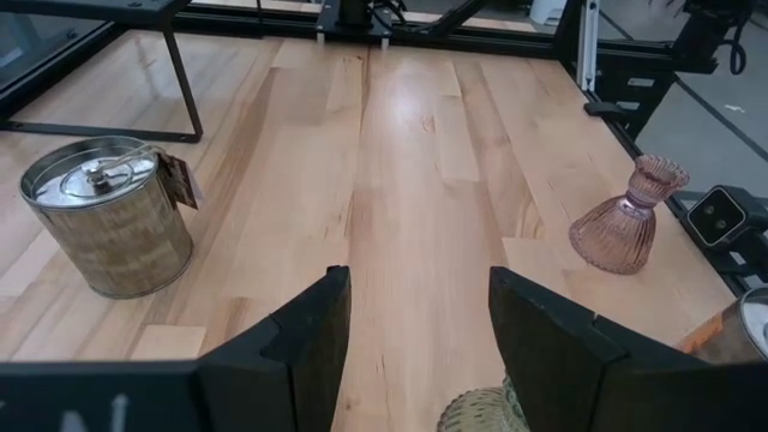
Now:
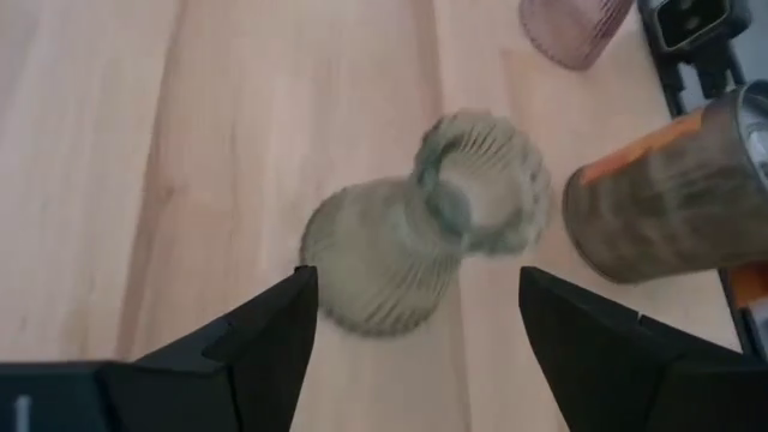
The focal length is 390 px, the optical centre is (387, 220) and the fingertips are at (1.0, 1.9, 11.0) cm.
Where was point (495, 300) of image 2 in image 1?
out of view
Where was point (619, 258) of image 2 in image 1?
out of view
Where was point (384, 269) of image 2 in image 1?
out of view
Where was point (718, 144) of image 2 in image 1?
[737, 342]
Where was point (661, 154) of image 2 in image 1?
[704, 348]
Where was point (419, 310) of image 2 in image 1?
out of view
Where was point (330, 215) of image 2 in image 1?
[454, 418]
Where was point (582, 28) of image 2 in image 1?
[625, 241]
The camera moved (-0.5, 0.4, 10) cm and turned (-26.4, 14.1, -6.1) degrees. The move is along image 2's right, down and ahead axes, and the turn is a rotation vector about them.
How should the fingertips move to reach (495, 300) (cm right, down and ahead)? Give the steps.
In image 1: out of view, so can't triangulate
Depth ≈ 19.3 cm
Right of the camera = (x - centre x) × depth / focal length = (495 - 387) × 19.3 / 390 = 5.3 cm
Down from the camera = (y - centre y) × depth / focal length = (300 - 220) × 19.3 / 390 = 4.0 cm
Offset = (right, down, depth) - fingertips = (5.3, 4.0, 19.3) - (1.0, 1.9, 11.0) = (4.3, 2.1, 8.3) cm
Is that point where the fingertips would close? no
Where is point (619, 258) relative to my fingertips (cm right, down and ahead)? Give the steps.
In image 1: out of view, so can't triangulate
Depth ≈ 20.5 cm
Right of the camera ≈ 12.4 cm
Down from the camera ≈ 2.0 cm
Offset = (right, down, depth) - fingertips = (12.4, 2.0, 20.5) - (1.0, 1.9, 11.0) = (11.4, 0.1, 9.5) cm
Is that point where the fingertips would close? no
